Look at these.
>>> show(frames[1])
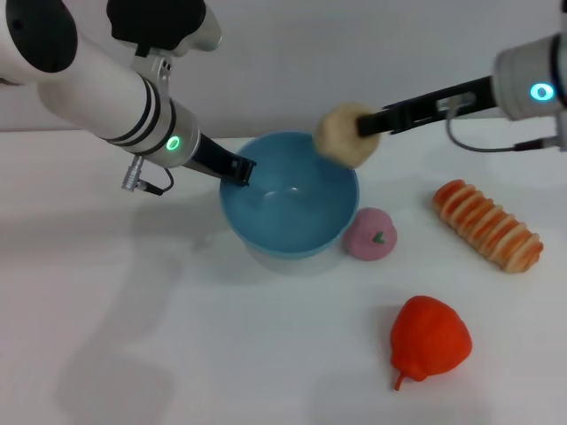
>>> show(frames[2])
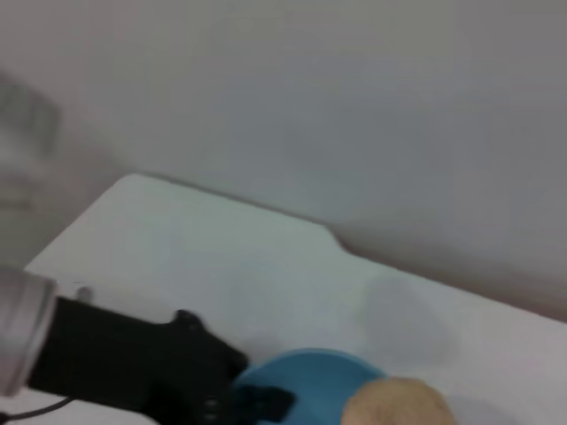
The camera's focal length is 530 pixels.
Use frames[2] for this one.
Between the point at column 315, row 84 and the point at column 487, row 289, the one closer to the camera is the point at column 315, row 84.
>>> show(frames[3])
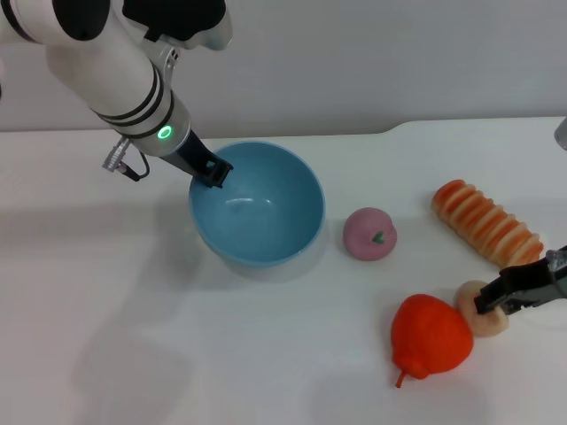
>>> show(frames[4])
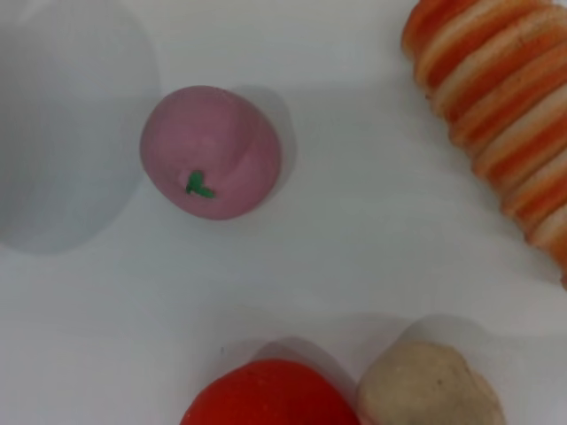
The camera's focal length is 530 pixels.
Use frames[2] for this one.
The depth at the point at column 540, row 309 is 18 inches.
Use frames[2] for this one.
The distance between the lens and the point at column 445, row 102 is 13 inches.
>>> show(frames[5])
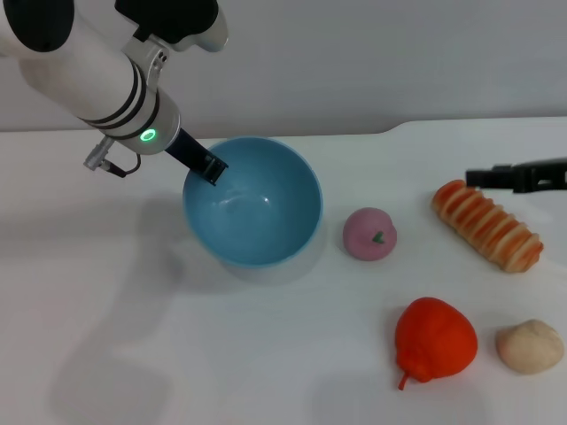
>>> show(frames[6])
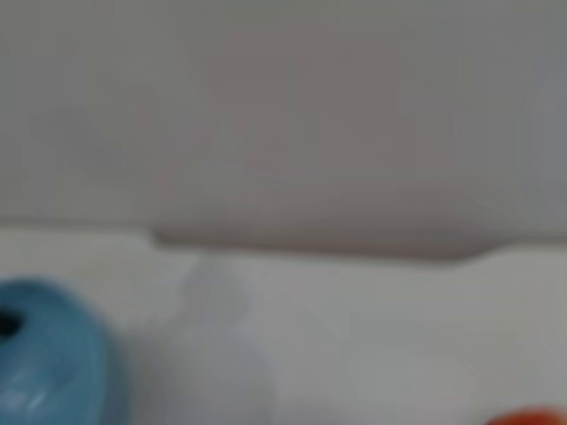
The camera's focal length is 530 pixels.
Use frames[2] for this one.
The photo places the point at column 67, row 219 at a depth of 41 inches.
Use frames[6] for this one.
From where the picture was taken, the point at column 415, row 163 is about 15 inches away.
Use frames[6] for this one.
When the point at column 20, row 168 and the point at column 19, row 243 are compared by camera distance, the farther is the point at column 19, row 243.
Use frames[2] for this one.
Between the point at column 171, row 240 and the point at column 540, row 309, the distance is 16 inches.
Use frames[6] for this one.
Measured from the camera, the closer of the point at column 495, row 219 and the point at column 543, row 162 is the point at column 543, row 162.
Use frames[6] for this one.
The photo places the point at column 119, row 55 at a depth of 16 inches.
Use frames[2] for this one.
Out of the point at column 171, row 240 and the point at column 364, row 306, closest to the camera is the point at column 364, row 306.
